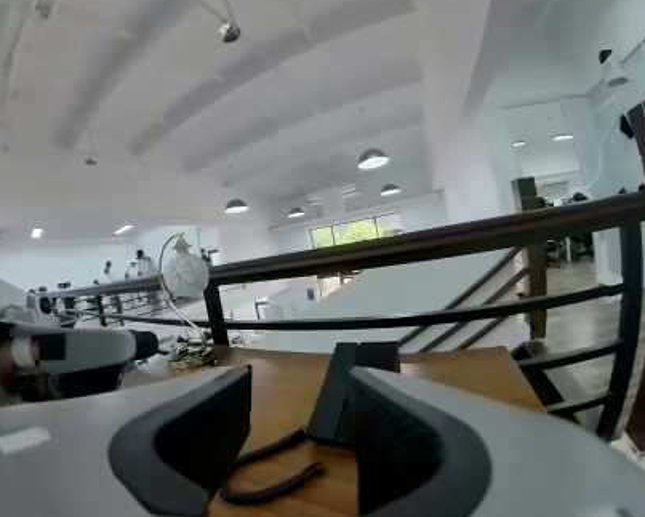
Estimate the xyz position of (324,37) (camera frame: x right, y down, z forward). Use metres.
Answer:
(0.089, -3.219, 2.800)

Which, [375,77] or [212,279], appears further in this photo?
[375,77]

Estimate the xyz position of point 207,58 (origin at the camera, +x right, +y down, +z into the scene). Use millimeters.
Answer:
(-1669, -3016, 2753)

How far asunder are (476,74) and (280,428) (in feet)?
9.000

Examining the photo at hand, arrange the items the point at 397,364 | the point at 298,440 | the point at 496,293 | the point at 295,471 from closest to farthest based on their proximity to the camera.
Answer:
the point at 295,471 → the point at 298,440 → the point at 397,364 → the point at 496,293

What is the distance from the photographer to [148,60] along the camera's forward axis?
7.735 ft

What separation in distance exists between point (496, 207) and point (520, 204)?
1.355m

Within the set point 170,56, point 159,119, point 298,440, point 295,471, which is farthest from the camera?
point 159,119

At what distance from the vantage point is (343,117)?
4.821 meters

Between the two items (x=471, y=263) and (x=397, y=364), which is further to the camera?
(x=471, y=263)

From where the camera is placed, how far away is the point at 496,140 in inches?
104.92

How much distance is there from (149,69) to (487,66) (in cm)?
430.1

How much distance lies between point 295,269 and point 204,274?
0.298 metres

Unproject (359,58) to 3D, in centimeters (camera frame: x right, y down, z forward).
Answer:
(66.5, -326.9, 329.5)

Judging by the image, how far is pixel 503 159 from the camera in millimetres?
2629

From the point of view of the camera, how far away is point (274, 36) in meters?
2.657

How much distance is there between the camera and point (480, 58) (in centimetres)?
144.0

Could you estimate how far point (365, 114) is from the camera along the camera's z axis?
4.794 metres

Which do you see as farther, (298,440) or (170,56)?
(170,56)

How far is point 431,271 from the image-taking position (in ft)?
6.861

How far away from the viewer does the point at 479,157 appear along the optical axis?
3009 mm

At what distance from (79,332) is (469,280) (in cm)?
233.8

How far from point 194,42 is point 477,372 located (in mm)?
4292
